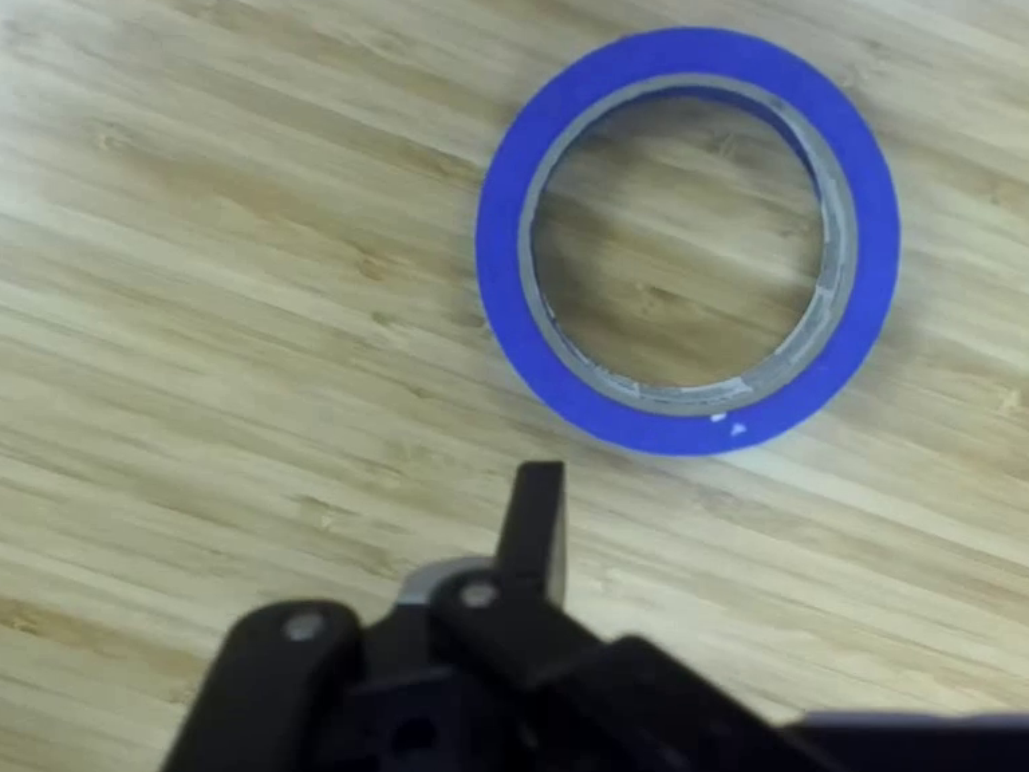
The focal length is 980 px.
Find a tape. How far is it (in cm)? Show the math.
Position in the image: (712, 63)
Edges: (687, 28), (687, 455)
Span in pixels = 455 − 28 = 427 px
Physical span ≈ 10.1 cm
Distance from the camera = focal length × physical span / span in pixels = 980 × 10.1 / 427 = 23.2 cm
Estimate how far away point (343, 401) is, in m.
0.260
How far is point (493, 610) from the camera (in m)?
0.112
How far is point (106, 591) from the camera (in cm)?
26.5
